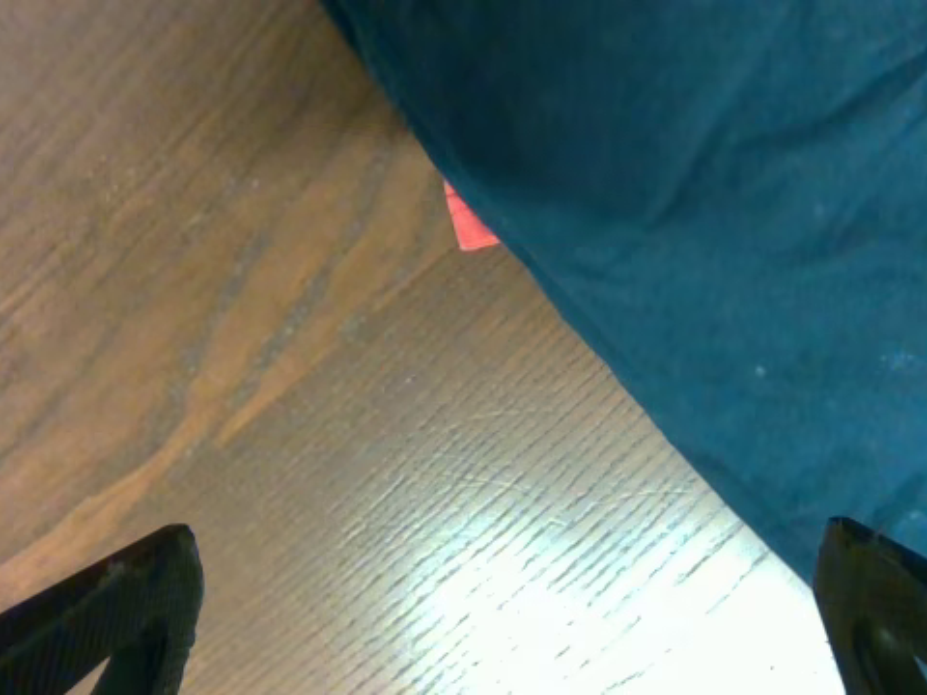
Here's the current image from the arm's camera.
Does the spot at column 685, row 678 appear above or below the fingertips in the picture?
In the picture, the spot at column 685, row 678 is below the fingertips.
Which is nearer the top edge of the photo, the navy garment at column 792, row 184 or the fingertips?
The navy garment at column 792, row 184 is closer to the top edge than the fingertips.
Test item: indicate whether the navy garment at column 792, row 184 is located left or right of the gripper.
It's right for the navy garment.
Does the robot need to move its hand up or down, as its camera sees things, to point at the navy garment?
Up, in its own frame.
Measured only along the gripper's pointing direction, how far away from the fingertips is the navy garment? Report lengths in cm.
About 13.4 cm, forward only.
